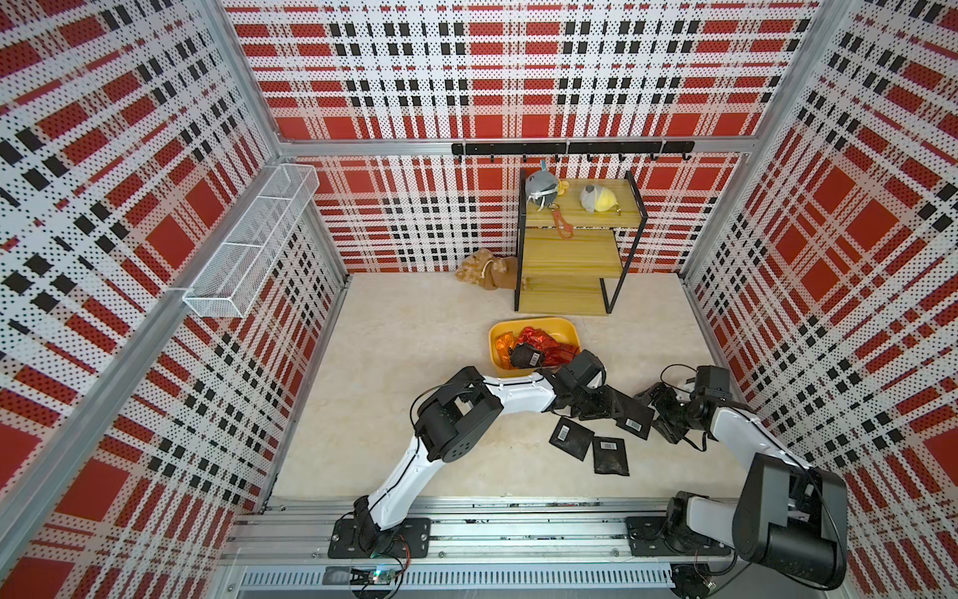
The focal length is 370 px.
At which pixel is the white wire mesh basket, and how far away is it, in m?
(228, 285), 0.697 m
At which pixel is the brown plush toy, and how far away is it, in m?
(492, 272), 1.111 m
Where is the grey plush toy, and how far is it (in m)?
(542, 186), 0.867 m
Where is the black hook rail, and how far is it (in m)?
(460, 148), 0.898 m
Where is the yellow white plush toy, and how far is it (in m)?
(594, 197), 0.866 m
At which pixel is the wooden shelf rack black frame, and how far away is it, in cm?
(575, 236), 84.7 cm
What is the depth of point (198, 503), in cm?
68.3
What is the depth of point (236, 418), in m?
0.782
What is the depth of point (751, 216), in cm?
97.4
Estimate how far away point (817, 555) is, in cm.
40.7
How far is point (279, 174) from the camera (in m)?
0.892
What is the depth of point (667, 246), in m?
1.204
